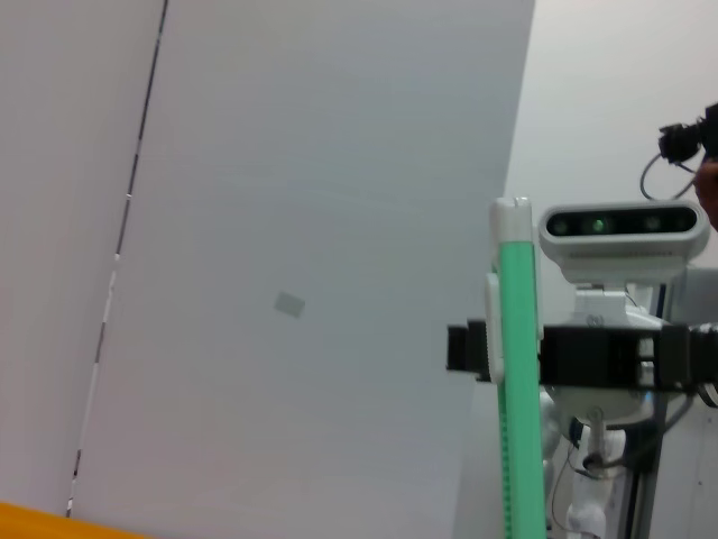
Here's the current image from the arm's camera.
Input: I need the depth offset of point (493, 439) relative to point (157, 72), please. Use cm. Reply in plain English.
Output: Depth-wise, point (493, 439) exceeds point (157, 72) by 161 cm.
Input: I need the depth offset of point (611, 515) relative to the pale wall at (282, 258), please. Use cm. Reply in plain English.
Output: Depth-wise, point (611, 515) exceeds the pale wall at (282, 258) by 114 cm.
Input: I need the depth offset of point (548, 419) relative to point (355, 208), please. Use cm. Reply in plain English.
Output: Depth-wise, point (548, 419) exceeds point (355, 208) by 145 cm.
